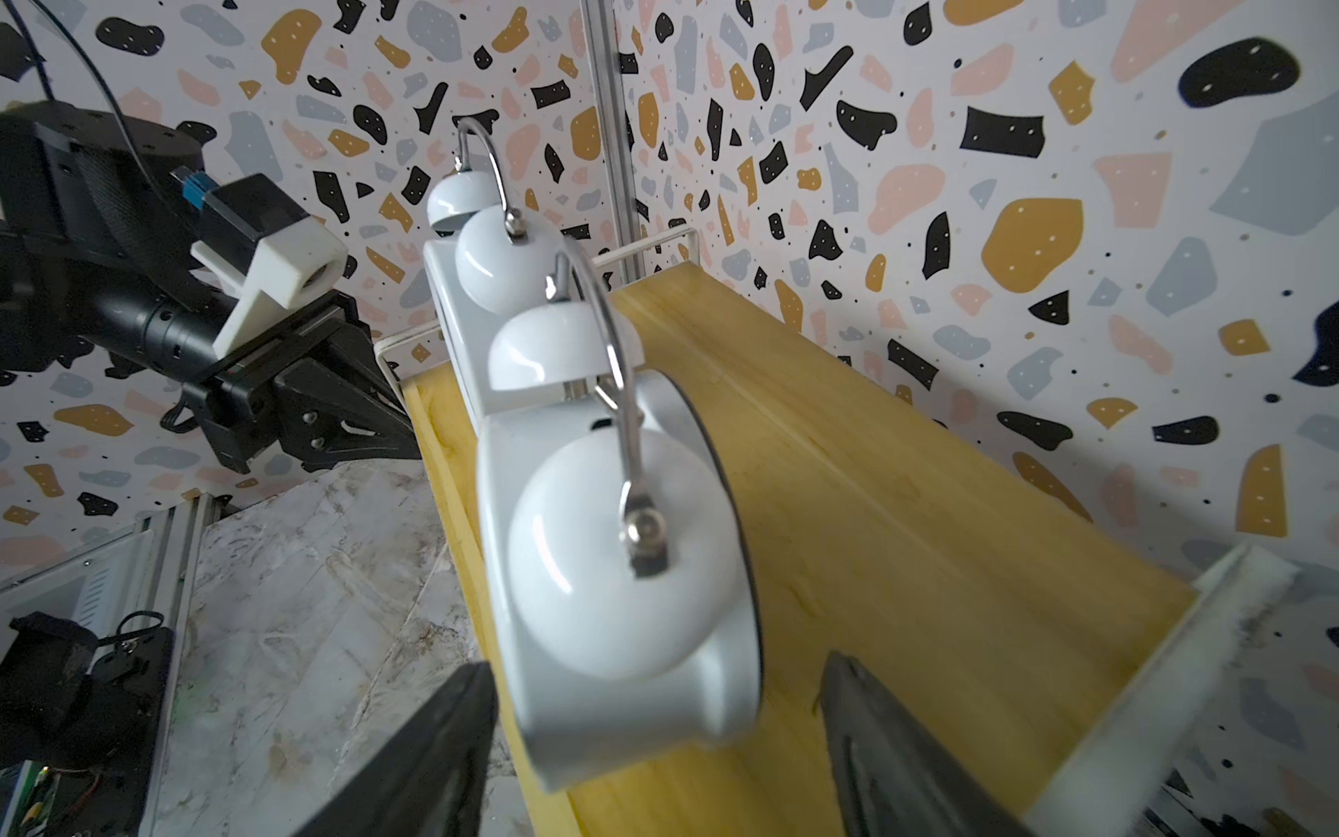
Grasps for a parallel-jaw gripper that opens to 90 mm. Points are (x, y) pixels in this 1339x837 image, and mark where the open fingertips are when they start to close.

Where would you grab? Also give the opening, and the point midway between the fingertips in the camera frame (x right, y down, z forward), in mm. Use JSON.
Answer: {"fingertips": [[440, 511], [748, 423]], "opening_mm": 70, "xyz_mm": [-13, 10, 104]}

